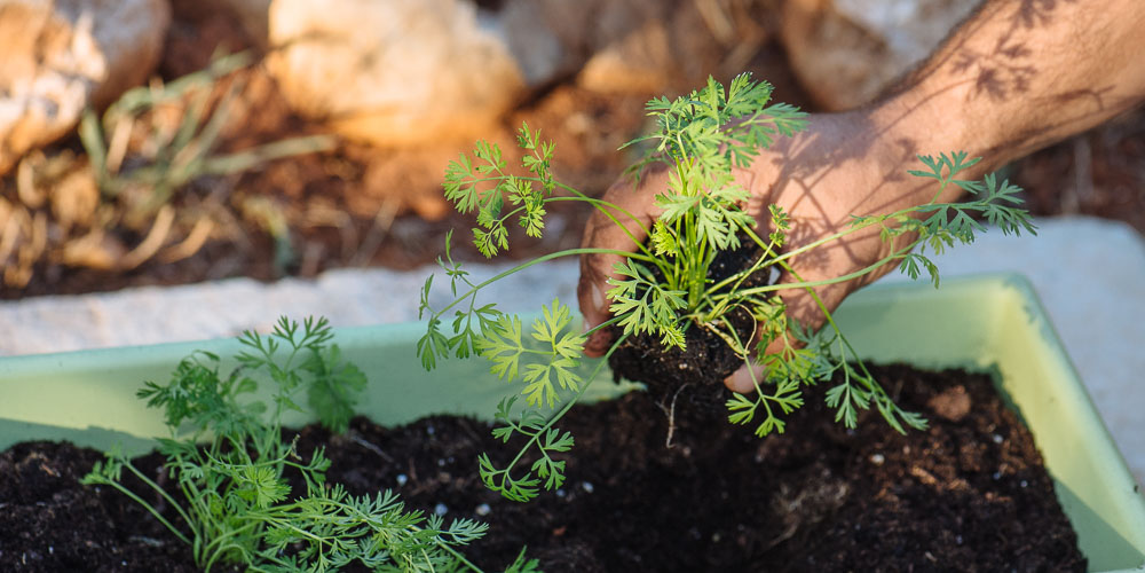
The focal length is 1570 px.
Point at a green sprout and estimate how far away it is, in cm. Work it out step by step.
Pixel: (679, 271)
Edges: (427, 321), (1023, 211)
Span in the image = √((1023 − 427)² + (321 − 211)²) = 606 px
Real span ≈ 24.2 cm
Depth = focal length × real span ÷ span in the image = 1570 × 24.2 ÷ 606 = 62.7 cm
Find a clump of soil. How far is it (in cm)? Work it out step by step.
Pixel: (697, 351)
Edges: (652, 394), (759, 250)
Span in the image = √((759 − 652)² + (394 − 250)²) = 179 px
Real span ≈ 7.7 cm
Depth = focal length × real span ÷ span in the image = 1570 × 7.7 ÷ 179 = 67.5 cm
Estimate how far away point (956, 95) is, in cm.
69.2
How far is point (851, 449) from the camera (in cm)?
74.1
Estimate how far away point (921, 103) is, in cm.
69.5
